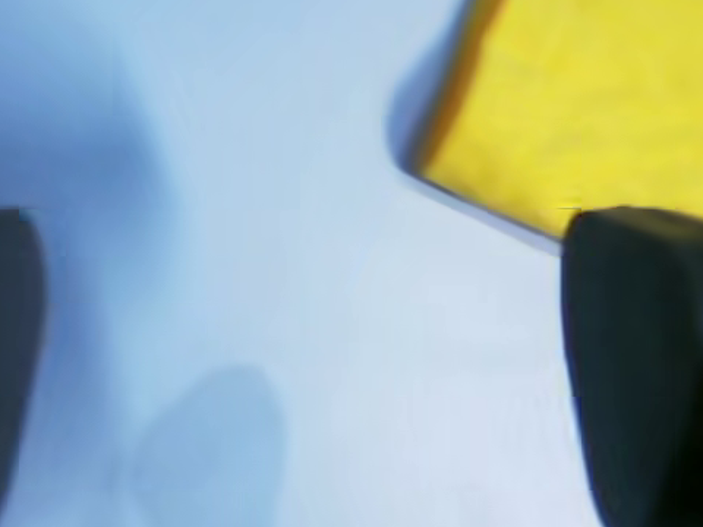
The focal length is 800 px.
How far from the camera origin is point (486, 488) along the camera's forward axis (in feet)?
0.648

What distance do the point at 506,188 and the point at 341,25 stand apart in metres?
0.063

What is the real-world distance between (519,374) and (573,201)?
51 mm

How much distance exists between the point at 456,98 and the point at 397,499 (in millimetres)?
107

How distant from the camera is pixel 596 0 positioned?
9.31 inches

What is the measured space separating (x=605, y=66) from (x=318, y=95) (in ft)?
0.278

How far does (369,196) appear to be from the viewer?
21.0 centimetres

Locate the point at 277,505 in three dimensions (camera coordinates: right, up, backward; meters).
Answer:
(-0.018, -0.058, -0.190)

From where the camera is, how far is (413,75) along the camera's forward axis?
0.219 metres

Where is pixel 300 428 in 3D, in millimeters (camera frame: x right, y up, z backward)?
(-13, -40, -195)

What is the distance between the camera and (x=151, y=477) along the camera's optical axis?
18.7cm

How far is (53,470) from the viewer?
18.4 cm

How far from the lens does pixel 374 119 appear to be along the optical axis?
8.45 inches

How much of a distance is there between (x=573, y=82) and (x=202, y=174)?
108mm

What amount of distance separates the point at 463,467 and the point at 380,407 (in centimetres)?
2.5

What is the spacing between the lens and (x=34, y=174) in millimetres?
197

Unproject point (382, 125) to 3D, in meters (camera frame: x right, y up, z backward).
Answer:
(0.008, 0.037, -0.215)

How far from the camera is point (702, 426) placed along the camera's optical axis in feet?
0.237
